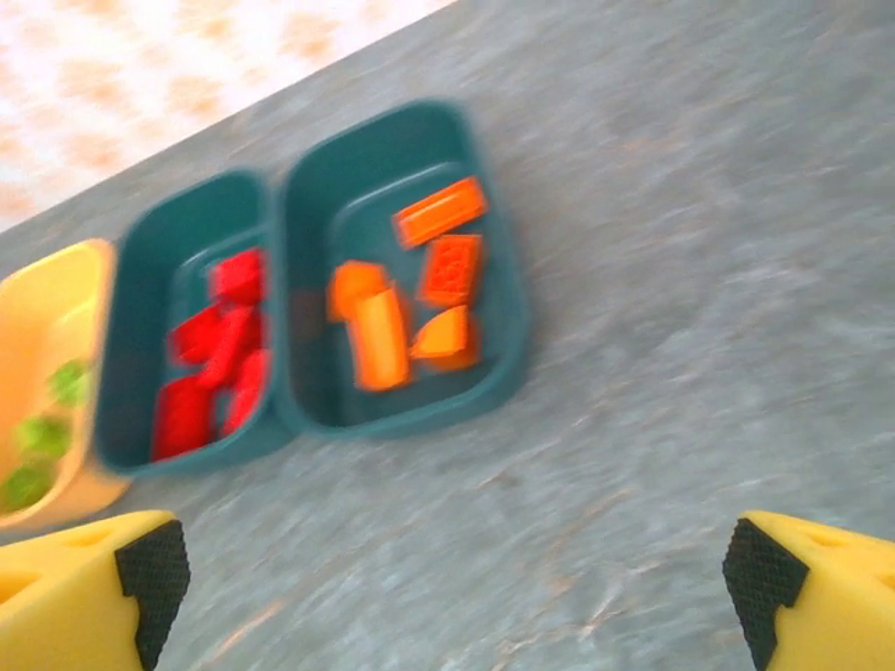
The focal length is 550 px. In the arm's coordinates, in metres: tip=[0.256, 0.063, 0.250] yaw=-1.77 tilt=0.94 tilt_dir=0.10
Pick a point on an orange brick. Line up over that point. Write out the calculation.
Orange brick: pixel (449, 341)
Spot straight below the gripper: (616, 564)
Offset right in the image ≈ -0.084 m
Offset up in the image ≈ 0.131 m
Image right, in the arm's axes = (cos(yaw), sin(yaw)) = (cos(-1.77), sin(-1.77)) = (-0.198, -0.980)
Image up, in the arm's axes = (-sin(yaw), cos(yaw)) = (0.980, -0.198)
Move = offset right * image right + offset up * image up = -0.084 * (-0.198, -0.980) + 0.131 * (0.980, -0.198) = (0.145, 0.056) m
New position = tip + move = (0.256, 0.063) + (0.145, 0.056) = (0.401, 0.119) m
Distance to move = sqrt(0.145^2 + 0.056^2) = 0.155 m
Already lined up (within 0.02 m)? 0.155 >= 0.02, so no
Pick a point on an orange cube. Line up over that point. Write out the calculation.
Orange cube: pixel (452, 269)
Spot straight below the gripper: (616, 564)
Offset right in the image ≈ -0.085 m
Offset up in the image ≈ 0.190 m
Image right, in the arm's axes = (cos(yaw), sin(yaw)) = (cos(-1.77), sin(-1.77)) = (-0.198, -0.980)
Image up, in the arm's axes = (-sin(yaw), cos(yaw)) = (0.980, -0.198)
Move = offset right * image right + offset up * image up = -0.085 * (-0.198, -0.980) + 0.190 * (0.980, -0.198) = (0.203, 0.046) m
New position = tip + move = (0.256, 0.063) + (0.203, 0.046) = (0.459, 0.109) m
Distance to move = sqrt(0.203^2 + 0.046^2) = 0.208 m
Already lined up (within 0.02 m)? 0.208 >= 0.02, so no
